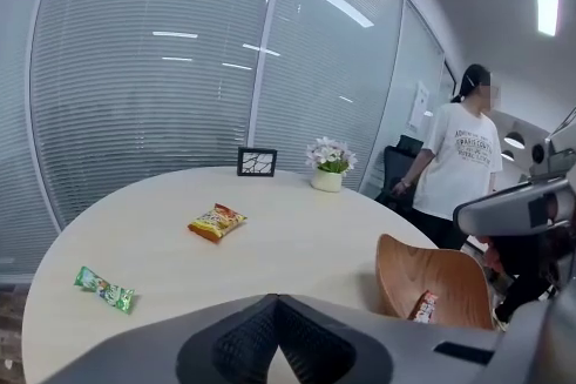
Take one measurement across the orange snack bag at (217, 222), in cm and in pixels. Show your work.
True size ≈ 5.8 cm
Edges: (208, 211), (226, 233)
Size in the image = sqrt((226 - 208)^2 + (233 - 211)^2) = 28 px
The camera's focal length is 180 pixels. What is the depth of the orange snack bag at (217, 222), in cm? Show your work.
Depth = focal length * true size / size in the image = 180 * 5.8 / 28 = 37.3 cm
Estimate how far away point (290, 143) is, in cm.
98.6
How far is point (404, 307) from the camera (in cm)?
23.4
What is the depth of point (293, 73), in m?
0.788
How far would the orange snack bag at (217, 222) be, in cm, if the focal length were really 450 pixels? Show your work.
Depth = focal length * true size / size in the image = 450 * 5.8 / 28 = 93.2 cm
